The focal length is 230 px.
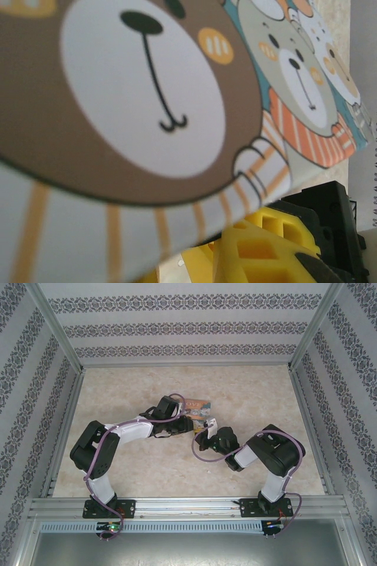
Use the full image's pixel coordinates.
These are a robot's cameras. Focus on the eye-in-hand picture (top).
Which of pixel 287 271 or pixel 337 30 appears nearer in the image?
pixel 287 271

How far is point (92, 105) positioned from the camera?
4.6 centimetres

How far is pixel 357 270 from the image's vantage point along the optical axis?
4.53 inches

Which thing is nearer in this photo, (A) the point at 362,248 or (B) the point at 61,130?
(B) the point at 61,130

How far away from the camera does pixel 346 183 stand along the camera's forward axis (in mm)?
506

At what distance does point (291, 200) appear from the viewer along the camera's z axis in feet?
0.522

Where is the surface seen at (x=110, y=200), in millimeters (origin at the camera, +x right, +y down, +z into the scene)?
(-14, 11, 43)

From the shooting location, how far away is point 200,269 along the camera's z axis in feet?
0.342

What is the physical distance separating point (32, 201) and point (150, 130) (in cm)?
2.5

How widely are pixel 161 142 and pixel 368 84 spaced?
0.621m

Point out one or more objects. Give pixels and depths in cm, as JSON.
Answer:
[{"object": "tin", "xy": [147, 88], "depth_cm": 5.3}]

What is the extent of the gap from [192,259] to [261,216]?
3.9 centimetres

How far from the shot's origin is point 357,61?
0.503 metres

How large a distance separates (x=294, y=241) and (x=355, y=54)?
0.558 metres

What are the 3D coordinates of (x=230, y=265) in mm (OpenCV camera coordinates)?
(11, 31, 58)

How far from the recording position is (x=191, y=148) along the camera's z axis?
0.053 metres

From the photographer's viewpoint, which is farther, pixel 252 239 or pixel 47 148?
pixel 252 239

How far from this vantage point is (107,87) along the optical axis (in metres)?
0.048
